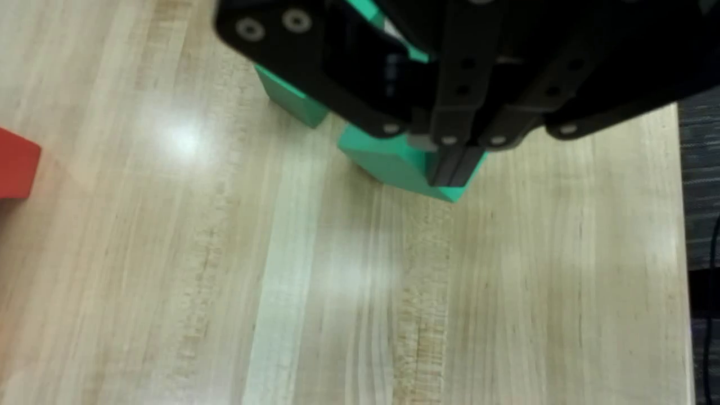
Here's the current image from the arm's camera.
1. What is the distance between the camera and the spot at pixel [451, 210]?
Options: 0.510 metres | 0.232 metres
0.232 metres
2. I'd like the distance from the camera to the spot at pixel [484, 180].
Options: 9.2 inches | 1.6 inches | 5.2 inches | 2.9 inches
9.2 inches
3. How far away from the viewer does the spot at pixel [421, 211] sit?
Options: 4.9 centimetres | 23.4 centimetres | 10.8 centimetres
23.4 centimetres
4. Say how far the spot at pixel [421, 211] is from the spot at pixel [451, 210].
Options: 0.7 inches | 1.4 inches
0.7 inches
